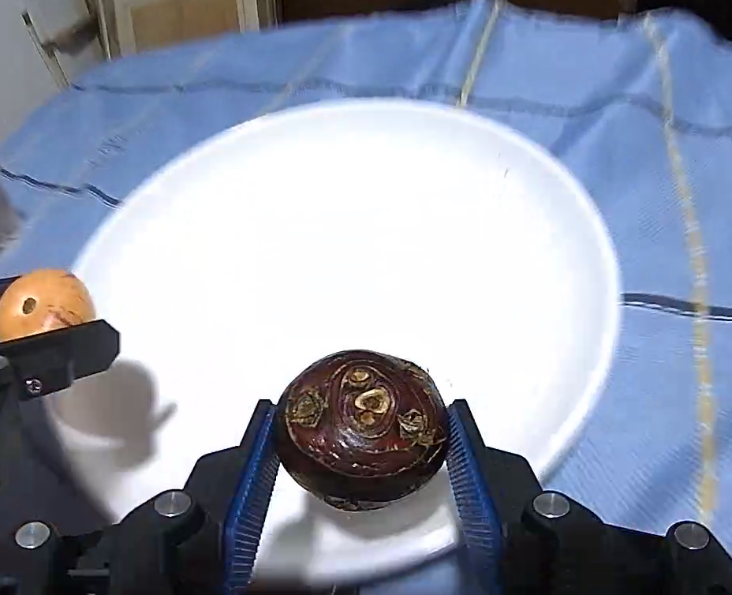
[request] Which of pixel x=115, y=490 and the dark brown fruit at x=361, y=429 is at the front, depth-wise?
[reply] The dark brown fruit at x=361, y=429
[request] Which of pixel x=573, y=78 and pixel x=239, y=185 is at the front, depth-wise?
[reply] Pixel x=239, y=185
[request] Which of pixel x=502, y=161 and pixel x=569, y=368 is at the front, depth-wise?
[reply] Pixel x=569, y=368
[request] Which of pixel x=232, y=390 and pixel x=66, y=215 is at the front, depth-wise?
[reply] Pixel x=232, y=390
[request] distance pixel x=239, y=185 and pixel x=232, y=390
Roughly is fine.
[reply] Around 132 millimetres
